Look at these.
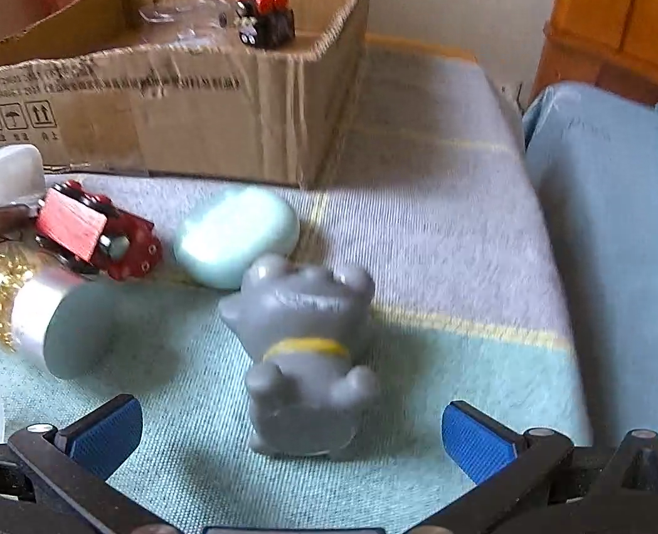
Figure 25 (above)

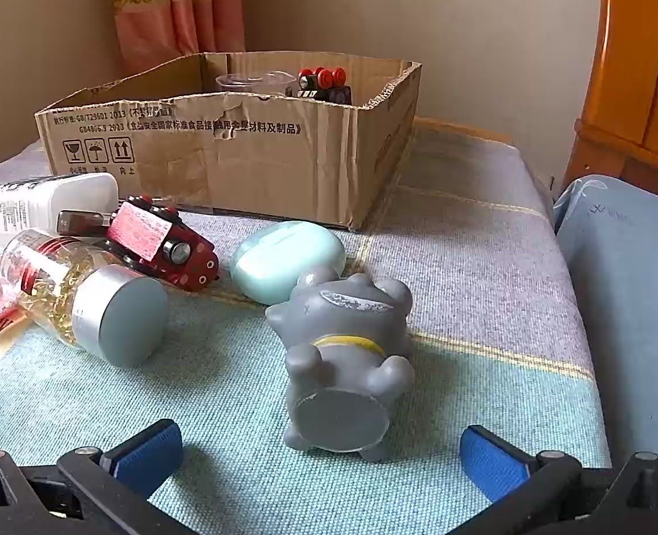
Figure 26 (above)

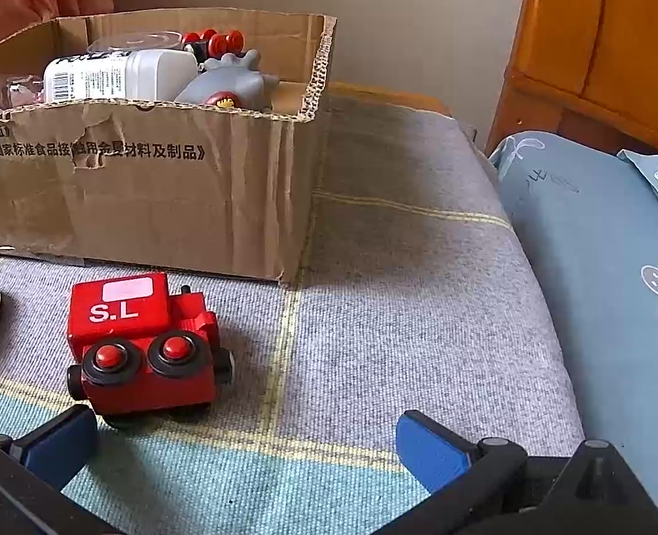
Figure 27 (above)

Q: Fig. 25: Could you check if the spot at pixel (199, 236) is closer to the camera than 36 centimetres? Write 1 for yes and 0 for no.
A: 1
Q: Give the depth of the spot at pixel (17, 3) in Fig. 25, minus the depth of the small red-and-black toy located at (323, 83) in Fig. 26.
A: 21.8 centimetres
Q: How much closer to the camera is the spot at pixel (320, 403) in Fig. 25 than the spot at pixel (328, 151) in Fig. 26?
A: 10.0 centimetres
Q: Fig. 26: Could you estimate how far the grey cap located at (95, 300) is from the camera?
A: approximately 14.6 centimetres
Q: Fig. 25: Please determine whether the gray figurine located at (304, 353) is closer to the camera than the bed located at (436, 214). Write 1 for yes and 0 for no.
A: 1
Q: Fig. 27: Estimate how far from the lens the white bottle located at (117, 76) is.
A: approximately 23.1 centimetres
